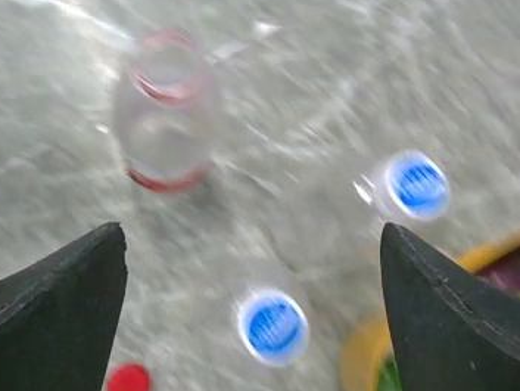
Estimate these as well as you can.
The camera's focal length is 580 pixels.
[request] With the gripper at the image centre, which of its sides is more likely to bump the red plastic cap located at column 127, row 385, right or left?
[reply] left
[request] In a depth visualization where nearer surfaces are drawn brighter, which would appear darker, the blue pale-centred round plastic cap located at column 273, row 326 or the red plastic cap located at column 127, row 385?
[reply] the red plastic cap
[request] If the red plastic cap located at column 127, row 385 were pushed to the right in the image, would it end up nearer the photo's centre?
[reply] yes
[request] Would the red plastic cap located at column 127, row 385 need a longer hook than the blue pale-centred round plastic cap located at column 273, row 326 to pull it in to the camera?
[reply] yes
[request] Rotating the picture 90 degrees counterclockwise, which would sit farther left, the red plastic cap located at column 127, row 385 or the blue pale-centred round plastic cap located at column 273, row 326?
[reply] the blue pale-centred round plastic cap
